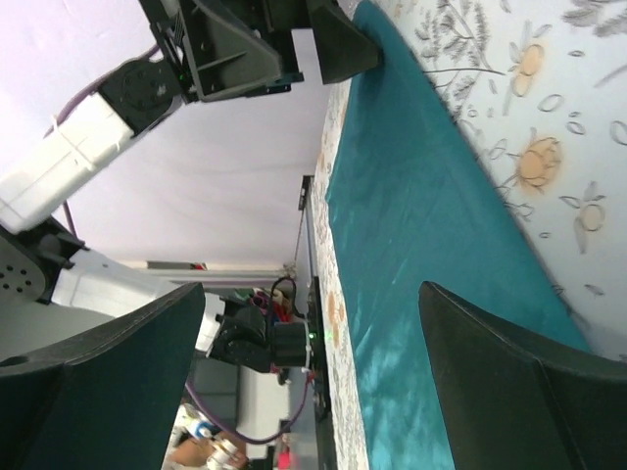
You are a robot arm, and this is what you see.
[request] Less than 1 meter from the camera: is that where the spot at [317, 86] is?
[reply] Yep
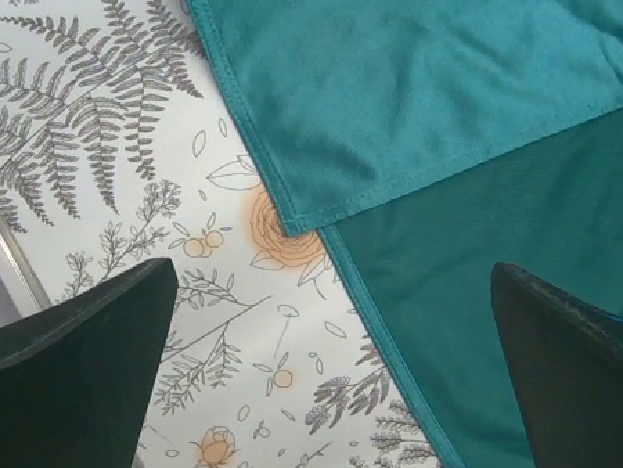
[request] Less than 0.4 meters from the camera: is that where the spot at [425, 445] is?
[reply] Yep
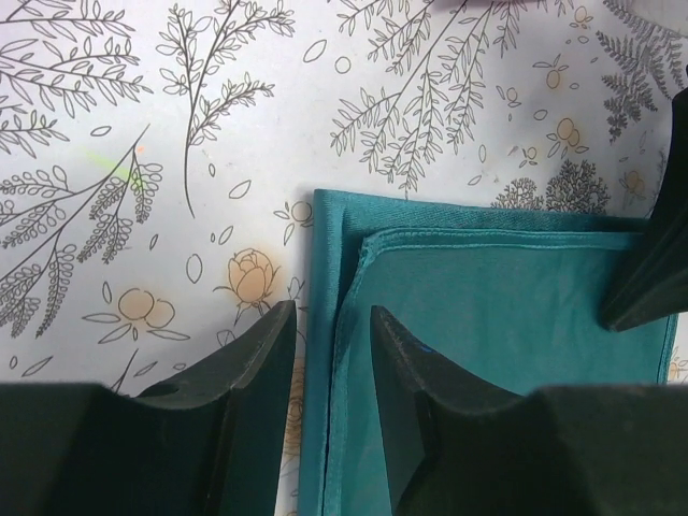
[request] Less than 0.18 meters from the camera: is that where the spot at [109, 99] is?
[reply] Yep
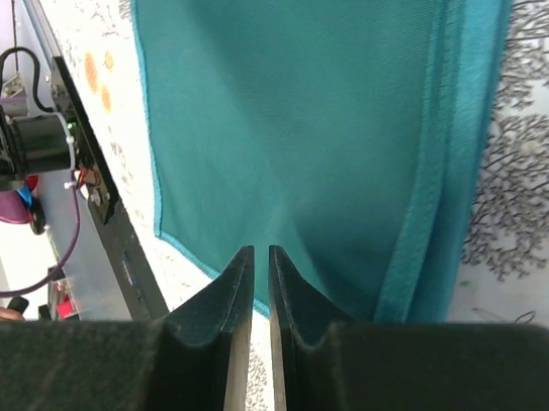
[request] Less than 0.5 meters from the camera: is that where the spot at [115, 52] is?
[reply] Yep
